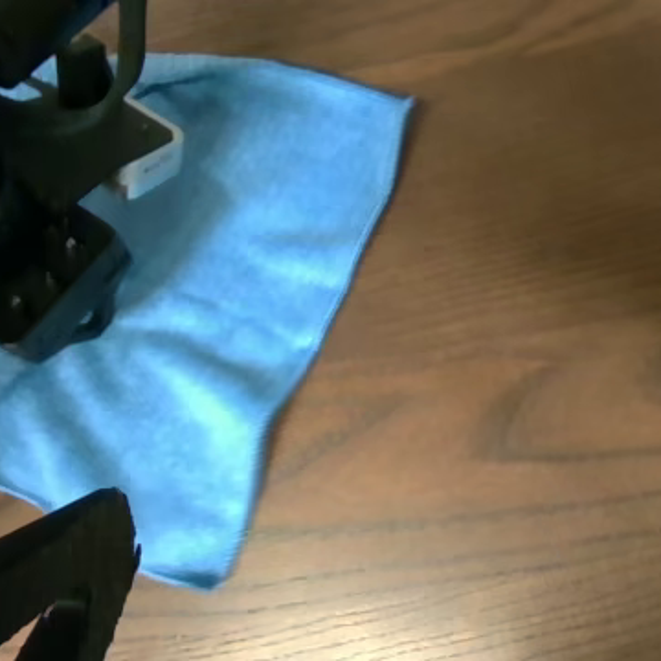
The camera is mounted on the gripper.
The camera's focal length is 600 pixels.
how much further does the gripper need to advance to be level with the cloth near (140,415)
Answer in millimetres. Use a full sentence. The forward offset of the cloth near (140,415) from the gripper's fingertips along the approach axis is 203 mm.
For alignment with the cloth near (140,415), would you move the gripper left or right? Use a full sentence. The lateral correction needed for the cloth near (140,415) is to the left.
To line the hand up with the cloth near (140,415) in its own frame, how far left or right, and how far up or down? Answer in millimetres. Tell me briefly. You'd move 154 mm left and 108 mm down.
